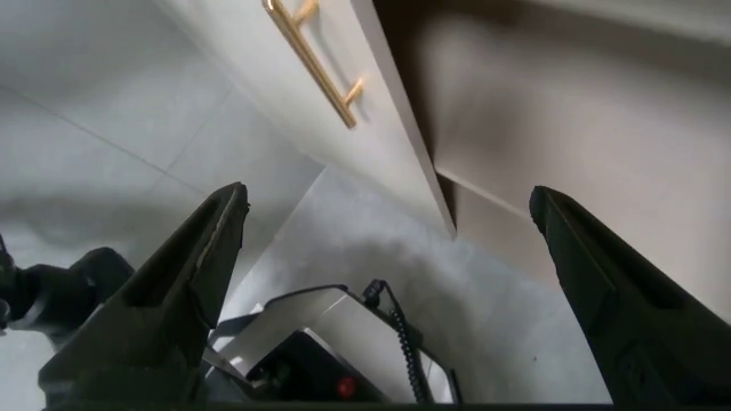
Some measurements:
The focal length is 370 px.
Prompt: Looking at this photo, what's the depth of the floor near 434,279, in cm? Tell me briefly.
Response: It's 85.2 centimeters away.

Prompt: Looking at this photo, what's the depth of the surface at 110,105, in cm? Tell me briefly.
Response: It's 54.2 centimeters away.

Prompt: Looking at this photo, what's the depth of the surface at 456,287, in cm? Tell me briefly.
Response: It's 82.6 centimeters away.

Prompt: Looking at this photo, what's the depth of the surface at 454,370, in cm? Tell me briefly.
Response: It's 77.3 centimeters away.

Prompt: Looking at this photo, what's the depth of the surface at 64,206, in cm? Tell me briefly.
Response: It's 57.8 centimeters away.

Prompt: Looking at this photo, what's the depth of the surface at 222,156, in cm? Tell me briefly.
Response: It's 73.2 centimeters away.

